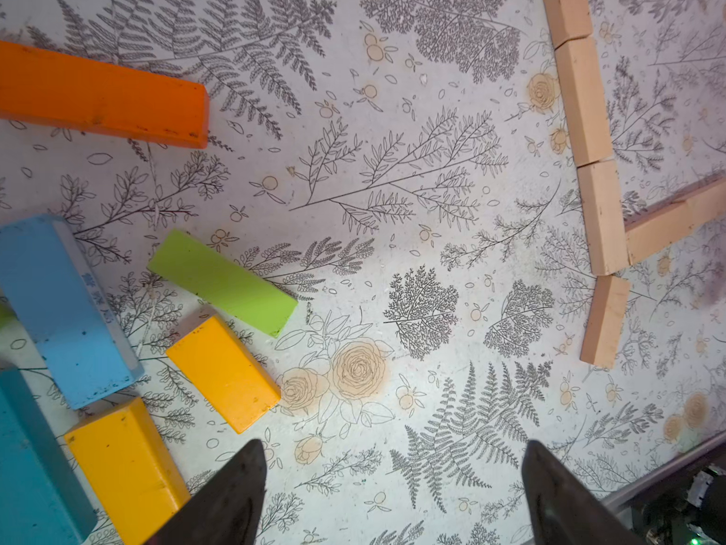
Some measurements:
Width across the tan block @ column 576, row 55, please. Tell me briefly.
3.4 cm or so.
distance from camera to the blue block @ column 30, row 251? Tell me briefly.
Around 14.6 cm.
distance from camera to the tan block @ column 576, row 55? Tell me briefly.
It's roughly 25.0 cm from the lens.
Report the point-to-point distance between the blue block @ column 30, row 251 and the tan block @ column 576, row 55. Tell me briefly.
It comes to 36.3 cm.
